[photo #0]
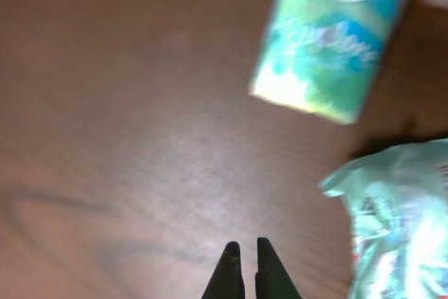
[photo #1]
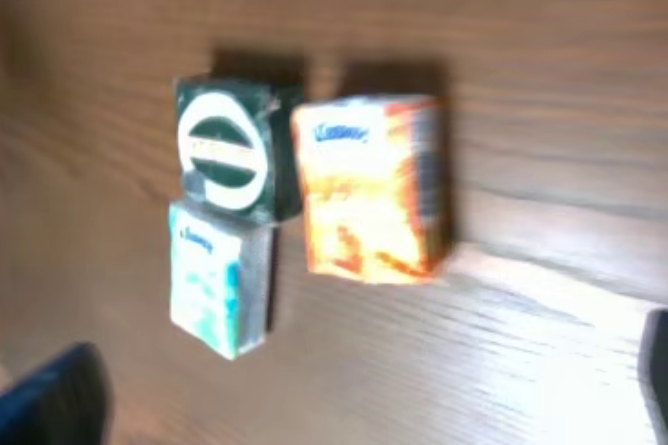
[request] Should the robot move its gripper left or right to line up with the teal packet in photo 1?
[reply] left
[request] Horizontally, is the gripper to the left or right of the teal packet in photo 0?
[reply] left
